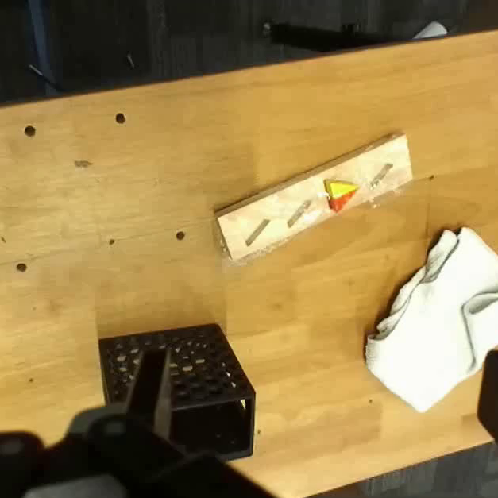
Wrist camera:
Which of the two, the crumpled white cloth at (441, 326) or the pale wooden strip at (279, 218), is further from the camera?
The crumpled white cloth
What is the true length of the pale wooden strip at (279, 218), not its size in pixels? (Unit: centimeters)
21.7 centimetres
Length of the straight line joining the pale wooden strip at (279, 218) and the crumpled white cloth at (441, 326)? (Unit: centimeters)
28.5 centimetres
